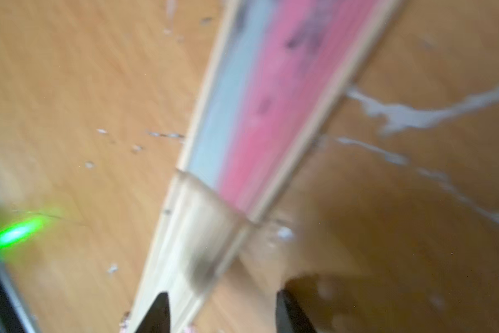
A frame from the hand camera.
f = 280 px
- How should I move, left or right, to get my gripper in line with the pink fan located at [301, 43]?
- Right
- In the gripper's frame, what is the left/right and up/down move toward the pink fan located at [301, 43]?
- Right: 24 millimeters, then up: 77 millimeters
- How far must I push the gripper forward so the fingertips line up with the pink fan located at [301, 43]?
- 19 millimeters
